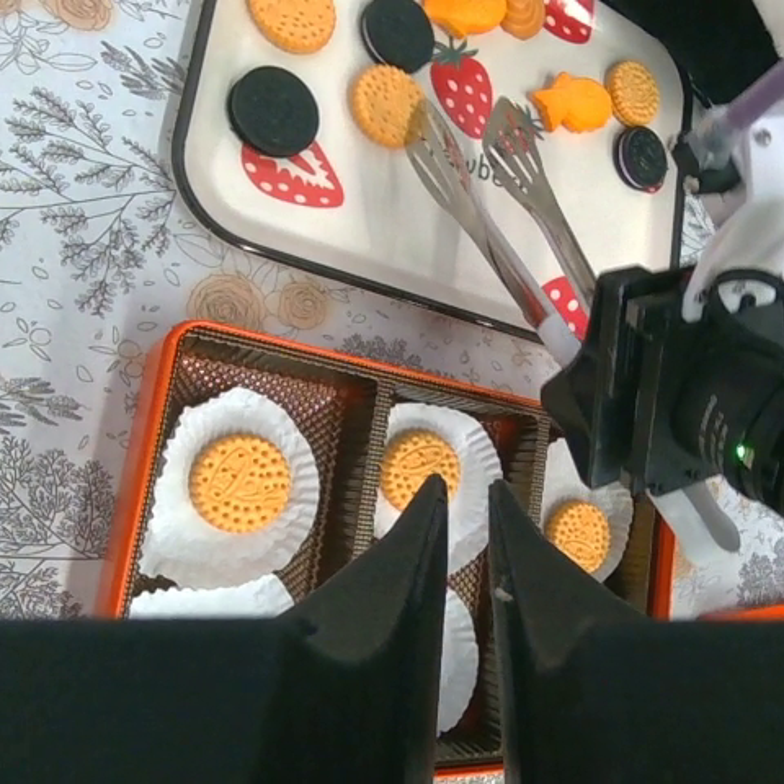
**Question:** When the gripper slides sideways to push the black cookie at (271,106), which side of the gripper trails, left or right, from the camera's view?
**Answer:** right

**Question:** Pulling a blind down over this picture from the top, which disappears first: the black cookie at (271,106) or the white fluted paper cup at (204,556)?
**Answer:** the black cookie

